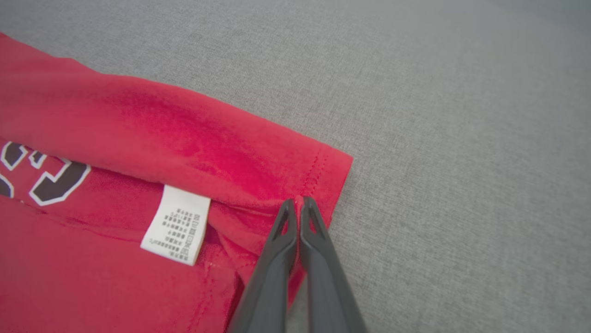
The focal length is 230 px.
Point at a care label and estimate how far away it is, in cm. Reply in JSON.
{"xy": [175, 224], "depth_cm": 10.5}
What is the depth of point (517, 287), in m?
0.101
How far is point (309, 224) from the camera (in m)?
0.084
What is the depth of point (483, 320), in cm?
9.6
